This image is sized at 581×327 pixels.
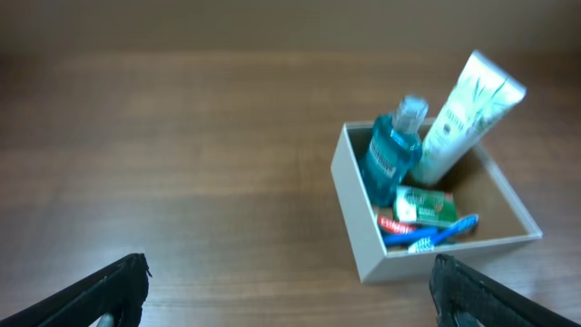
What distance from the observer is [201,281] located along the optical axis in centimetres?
36.8

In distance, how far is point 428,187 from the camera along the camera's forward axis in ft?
1.51

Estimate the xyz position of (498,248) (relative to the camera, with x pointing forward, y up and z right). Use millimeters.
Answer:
(332, -96, 237)

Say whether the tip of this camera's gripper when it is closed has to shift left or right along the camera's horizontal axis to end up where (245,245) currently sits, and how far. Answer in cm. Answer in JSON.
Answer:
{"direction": "left", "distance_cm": 6.0}

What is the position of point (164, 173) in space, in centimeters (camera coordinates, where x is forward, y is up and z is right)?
(46.0, -1.4, -19.7)

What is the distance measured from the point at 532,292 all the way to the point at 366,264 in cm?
23.6

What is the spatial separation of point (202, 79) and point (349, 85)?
0.30m

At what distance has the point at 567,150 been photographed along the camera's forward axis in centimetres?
54.5

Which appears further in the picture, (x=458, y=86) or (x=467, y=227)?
(x=467, y=227)

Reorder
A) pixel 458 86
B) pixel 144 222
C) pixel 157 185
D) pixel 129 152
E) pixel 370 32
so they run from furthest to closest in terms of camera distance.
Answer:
1. pixel 370 32
2. pixel 129 152
3. pixel 157 185
4. pixel 144 222
5. pixel 458 86

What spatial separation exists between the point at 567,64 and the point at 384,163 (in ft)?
2.27

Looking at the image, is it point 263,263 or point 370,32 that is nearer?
point 263,263

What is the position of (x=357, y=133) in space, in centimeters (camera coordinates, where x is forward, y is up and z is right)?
(41.7, 4.4, 9.4)

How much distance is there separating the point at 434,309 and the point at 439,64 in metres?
0.55

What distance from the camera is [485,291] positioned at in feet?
0.23

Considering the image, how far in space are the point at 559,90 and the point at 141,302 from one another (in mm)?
881

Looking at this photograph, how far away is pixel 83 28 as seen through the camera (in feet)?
1.93

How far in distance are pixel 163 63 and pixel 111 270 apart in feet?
2.09

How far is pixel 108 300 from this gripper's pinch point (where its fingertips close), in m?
0.05

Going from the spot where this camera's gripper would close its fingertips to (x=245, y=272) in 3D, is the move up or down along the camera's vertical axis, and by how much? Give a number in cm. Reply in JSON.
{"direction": "down", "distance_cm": 10.6}

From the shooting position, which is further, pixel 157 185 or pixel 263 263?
pixel 157 185

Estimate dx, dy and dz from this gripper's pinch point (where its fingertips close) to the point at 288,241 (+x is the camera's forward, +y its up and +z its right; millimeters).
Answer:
(311, -72, -2)

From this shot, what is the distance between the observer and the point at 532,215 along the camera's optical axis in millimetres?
455

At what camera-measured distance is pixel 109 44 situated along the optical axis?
61.9cm

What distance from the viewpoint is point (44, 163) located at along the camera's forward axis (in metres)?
0.46

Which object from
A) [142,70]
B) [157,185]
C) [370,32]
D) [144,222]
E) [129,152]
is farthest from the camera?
[370,32]

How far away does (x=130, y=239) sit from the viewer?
39.4cm
